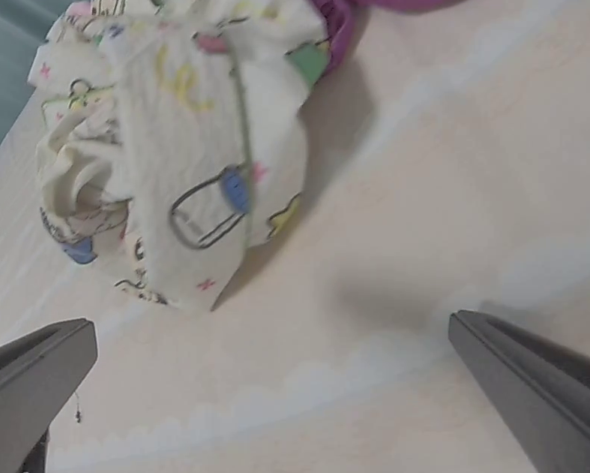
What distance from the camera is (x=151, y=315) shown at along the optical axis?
0.716ft

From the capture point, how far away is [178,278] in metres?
0.151

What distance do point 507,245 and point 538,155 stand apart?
2.8cm

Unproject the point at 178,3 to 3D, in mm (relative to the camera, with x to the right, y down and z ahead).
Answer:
(-61, -119, 172)

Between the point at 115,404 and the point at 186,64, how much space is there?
7.77 inches

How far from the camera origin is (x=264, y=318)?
0.535ft

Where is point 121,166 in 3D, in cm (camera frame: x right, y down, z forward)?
(-8.5, -3.2, 17.9)

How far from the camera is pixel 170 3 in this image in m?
0.175

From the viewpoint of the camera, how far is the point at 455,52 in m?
0.131

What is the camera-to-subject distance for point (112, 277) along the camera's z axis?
0.219 meters

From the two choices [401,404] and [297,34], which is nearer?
[401,404]

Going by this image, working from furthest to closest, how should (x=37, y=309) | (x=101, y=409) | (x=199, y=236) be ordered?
(x=37, y=309) → (x=101, y=409) → (x=199, y=236)

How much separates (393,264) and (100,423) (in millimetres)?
207

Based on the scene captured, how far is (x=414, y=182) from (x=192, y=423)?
14.0 centimetres

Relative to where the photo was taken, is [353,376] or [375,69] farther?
[375,69]

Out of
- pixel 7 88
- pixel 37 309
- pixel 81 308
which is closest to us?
pixel 81 308

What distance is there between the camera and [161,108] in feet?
0.394

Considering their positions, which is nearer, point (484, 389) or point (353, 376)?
point (484, 389)

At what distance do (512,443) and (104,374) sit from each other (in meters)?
0.227

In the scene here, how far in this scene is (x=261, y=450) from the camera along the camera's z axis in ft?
0.474

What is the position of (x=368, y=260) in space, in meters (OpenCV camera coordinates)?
(0.026, 0.009, 0.138)

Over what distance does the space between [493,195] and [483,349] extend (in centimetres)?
5.0

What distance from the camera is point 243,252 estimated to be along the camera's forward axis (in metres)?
0.159
